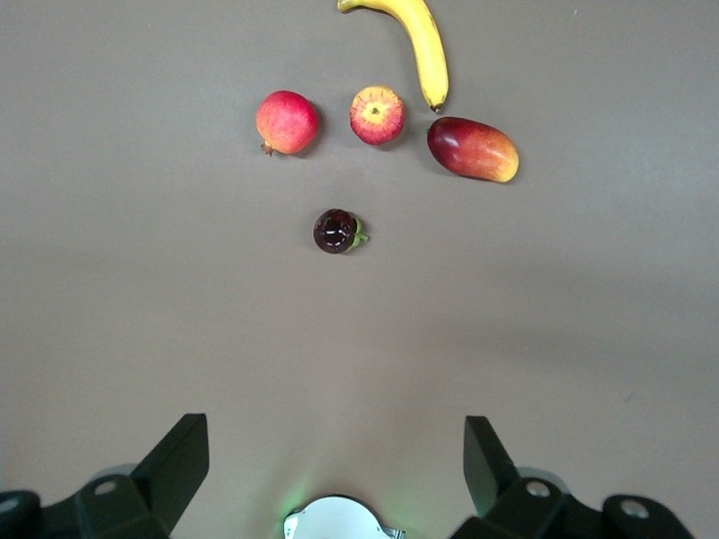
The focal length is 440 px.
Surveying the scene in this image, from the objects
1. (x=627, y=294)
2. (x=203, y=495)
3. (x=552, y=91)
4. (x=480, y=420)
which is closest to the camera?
(x=480, y=420)

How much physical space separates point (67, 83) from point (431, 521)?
35.00 inches

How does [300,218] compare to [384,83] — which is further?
[300,218]

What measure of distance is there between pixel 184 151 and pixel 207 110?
69 millimetres

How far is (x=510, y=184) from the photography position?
1.940ft

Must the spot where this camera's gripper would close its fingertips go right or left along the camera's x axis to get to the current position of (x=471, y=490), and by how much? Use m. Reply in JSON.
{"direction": "right", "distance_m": 0.045}

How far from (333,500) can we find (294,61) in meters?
0.679

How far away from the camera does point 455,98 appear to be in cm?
57.9

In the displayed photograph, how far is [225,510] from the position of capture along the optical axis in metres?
0.762

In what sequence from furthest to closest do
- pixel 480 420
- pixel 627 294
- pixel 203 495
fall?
1. pixel 203 495
2. pixel 627 294
3. pixel 480 420

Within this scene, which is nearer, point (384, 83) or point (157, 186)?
point (384, 83)

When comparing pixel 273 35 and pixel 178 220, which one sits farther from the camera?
pixel 178 220

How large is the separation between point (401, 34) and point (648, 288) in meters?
0.480

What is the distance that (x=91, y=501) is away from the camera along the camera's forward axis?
0.100 meters

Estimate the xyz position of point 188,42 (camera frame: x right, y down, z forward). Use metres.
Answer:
(-0.247, -0.329, 0.610)

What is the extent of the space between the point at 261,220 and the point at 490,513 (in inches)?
23.51

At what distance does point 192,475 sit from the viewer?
0.456ft

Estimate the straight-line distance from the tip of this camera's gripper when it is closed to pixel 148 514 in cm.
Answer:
8.4

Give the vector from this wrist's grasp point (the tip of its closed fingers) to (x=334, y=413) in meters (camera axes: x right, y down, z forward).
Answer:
(-0.036, 0.160, 0.530)

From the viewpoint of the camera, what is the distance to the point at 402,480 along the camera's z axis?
2.305 feet

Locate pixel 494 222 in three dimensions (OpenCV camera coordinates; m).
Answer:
(0.183, -0.071, 0.604)

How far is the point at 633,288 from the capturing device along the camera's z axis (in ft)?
1.956

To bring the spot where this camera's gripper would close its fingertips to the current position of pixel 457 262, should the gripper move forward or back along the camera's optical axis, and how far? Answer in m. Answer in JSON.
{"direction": "forward", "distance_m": 0.457}

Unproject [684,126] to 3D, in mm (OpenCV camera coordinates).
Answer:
(409, -189, 549)

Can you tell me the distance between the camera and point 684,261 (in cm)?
58.1

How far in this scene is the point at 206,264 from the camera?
67.3 centimetres

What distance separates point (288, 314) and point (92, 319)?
0.338 metres
